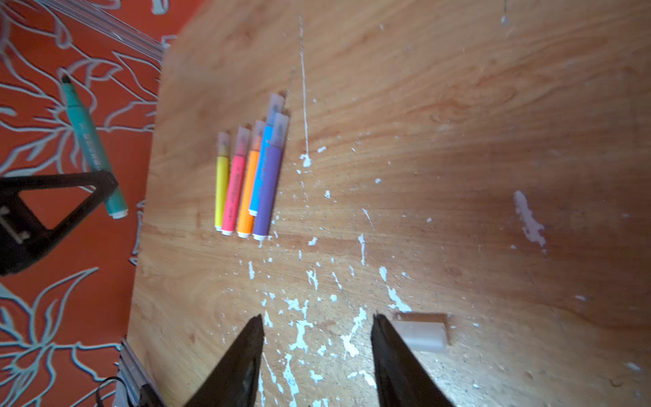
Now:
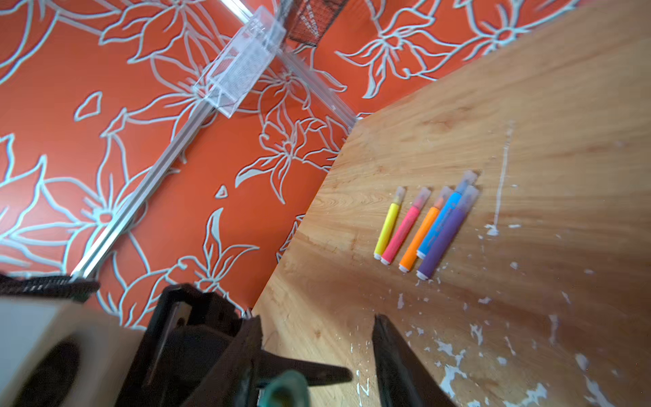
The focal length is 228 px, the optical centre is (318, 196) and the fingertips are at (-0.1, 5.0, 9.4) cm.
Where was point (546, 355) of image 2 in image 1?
[361, 278]
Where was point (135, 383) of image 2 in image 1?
out of view
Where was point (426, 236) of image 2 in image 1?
[253, 188]
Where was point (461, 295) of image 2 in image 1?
[295, 243]
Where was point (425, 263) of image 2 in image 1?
[260, 220]
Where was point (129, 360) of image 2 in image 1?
out of view
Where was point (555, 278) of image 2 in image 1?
[357, 196]
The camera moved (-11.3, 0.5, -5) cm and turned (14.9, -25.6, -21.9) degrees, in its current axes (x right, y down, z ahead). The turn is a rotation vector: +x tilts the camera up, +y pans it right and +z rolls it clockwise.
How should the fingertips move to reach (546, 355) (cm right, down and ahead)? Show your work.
Same point in image 1: (361, 278)
Lens distortion: small
Without the rotation = (361, 278) rotated by (-14.9, 25.6, 21.9) degrees = (437, 417)
Disparity in x = 437 − 546 = -109 px
Pixels from centre = 437 − 318 = 119 px
Depth = (focal length × move right − pixels from centre × move ahead) / disparity = (228 × (-11.3) − 119 × (-5)) / (-109) = (-2576.4 − (-595)) / (-109) = -1981.4 / (-109) = 18.2 cm
Right of the camera ≈ 18.3 cm
Down from the camera ≈ 11.9 cm
From the fingertips = (right, down, depth) − fingertips = (18.3, 11.9, 18.2) − (-0.1, 5.0, 9.4) = (18.4, 6.9, 8.8) cm
Between the fingers? no
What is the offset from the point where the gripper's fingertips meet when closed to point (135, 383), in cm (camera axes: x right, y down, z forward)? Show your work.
Same point in image 1: out of view, so can't triangulate
Depth ≈ 10.3 cm
Right of the camera ≈ -8.3 cm
Down from the camera ≈ 7.9 cm
From the fingertips = (right, down, depth) − fingertips = (-8.3, 7.9, 10.3) − (-0.1, 5.0, 9.4) = (-8.2, 2.9, 0.9) cm
Between the fingers? no
